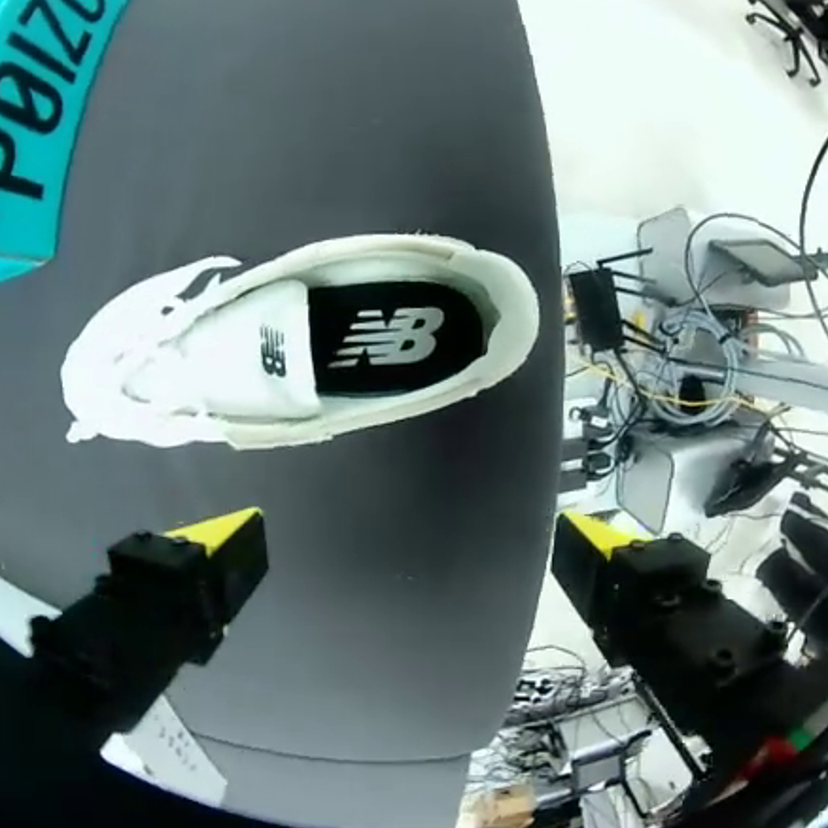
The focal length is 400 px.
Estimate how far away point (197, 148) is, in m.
0.227
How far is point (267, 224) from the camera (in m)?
0.237
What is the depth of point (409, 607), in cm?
27.7
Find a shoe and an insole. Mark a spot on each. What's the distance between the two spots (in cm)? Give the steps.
Shoe: at (333, 339), depth ≈ 19.9 cm
Insole: at (384, 339), depth ≈ 20.0 cm
Offset across the image ≈ 2.6 cm
Depth offset = 20.0 − 19.9 = 0.1 cm
Straight-line distance = √(offset across the image² + depth offset²) = √(2.6² + 0.1²) = 2.6 cm
